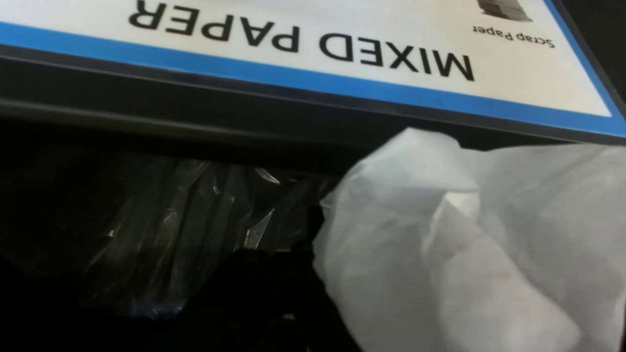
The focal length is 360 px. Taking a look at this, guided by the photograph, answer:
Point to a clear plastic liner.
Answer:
[166, 234]

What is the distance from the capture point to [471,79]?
0.161m

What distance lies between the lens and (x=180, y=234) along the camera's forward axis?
0.476 metres

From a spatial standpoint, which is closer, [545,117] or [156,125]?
[156,125]

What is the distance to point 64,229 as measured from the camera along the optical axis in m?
0.304

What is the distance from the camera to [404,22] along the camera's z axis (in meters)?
0.175

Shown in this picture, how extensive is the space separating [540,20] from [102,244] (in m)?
0.406

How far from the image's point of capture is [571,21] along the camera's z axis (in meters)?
0.209

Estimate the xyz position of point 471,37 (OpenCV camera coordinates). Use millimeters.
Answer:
(78, -71, 180)

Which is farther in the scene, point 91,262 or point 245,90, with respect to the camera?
point 91,262

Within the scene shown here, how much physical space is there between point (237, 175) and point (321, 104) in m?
0.413

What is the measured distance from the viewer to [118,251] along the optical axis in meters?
0.387

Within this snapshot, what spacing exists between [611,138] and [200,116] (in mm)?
174

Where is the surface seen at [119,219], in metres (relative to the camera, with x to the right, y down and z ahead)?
(-0.206, 0.044, 0.378)

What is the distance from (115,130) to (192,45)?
0.045 metres

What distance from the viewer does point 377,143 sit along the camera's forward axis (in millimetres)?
132

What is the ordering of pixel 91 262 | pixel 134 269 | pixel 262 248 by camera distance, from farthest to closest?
pixel 262 248
pixel 134 269
pixel 91 262

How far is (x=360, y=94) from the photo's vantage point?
0.143m
